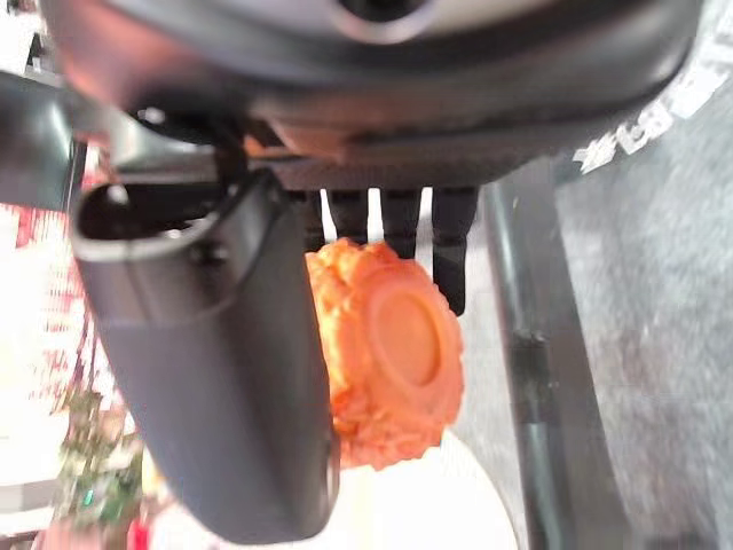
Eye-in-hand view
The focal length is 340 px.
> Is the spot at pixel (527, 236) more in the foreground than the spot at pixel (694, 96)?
no
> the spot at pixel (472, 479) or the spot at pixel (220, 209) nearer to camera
the spot at pixel (220, 209)
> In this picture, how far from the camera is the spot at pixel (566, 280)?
8.2 inches
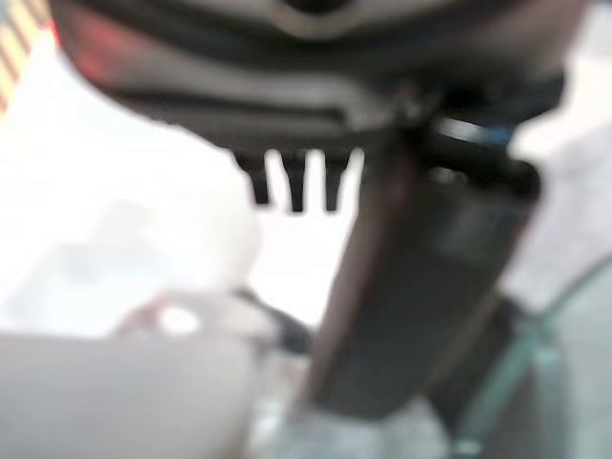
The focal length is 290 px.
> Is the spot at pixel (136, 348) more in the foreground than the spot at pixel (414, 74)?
no
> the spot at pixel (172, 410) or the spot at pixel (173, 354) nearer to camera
the spot at pixel (172, 410)
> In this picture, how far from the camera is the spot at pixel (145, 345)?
6.3 inches
